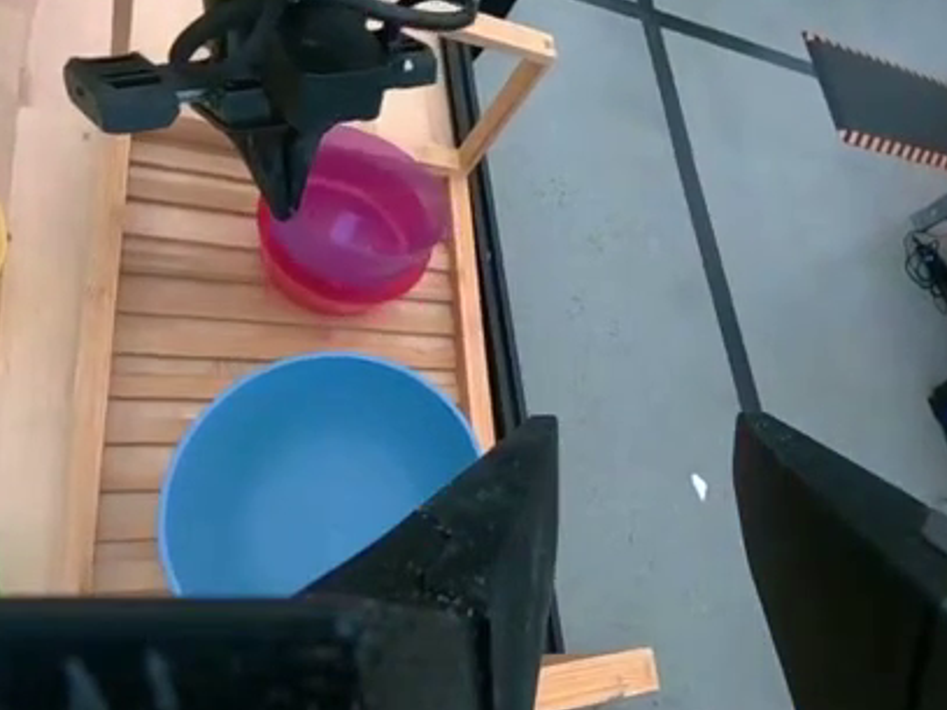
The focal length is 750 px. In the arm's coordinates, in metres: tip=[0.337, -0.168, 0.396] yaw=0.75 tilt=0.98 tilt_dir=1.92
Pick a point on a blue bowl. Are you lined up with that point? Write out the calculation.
Blue bowl: pixel (326, 445)
Spot straight below the gripper: (225, 652)
Offset right in the image ~ 0.021 m
Offset up in the image ~ 0.100 m
Image right, in the arm's axes = (cos(yaw), sin(yaw)) = (cos(0.75), sin(0.75)) = (0.732, 0.682)
Image up, in the arm's axes = (-sin(yaw), cos(yaw)) = (-0.682, 0.732)
Move = offset right * image right + offset up * image up = 0.021 * (0.732, 0.682) + 0.100 * (-0.682, 0.732) = (-0.053, 0.088) m
Target = tip + move = (0.337, -0.168) + (-0.053, 0.088) = (0.284, -0.080) m
Length of the move = sqrt((-0.053)**2 + 0.088**2) = 0.103 m
Lined up (within 0.02 m)? 0.103 >= 0.02, so no
